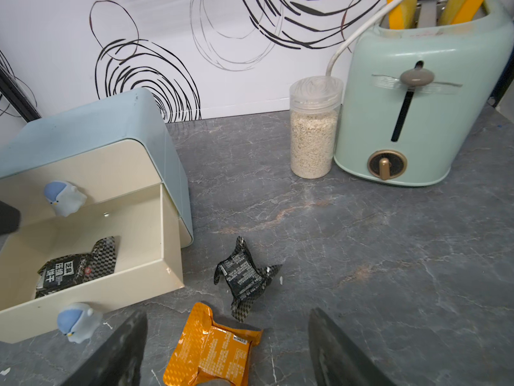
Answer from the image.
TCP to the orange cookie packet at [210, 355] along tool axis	2.0 inches.
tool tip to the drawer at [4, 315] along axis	1.9 inches.
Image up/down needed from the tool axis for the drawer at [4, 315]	Down.
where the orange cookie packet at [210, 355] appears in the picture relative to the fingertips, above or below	Below.
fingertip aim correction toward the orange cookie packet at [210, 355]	Left: 0.7 inches; down: 4.9 inches.
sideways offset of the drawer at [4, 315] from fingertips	Left: 7.0 inches.
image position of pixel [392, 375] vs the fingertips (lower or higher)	Lower.
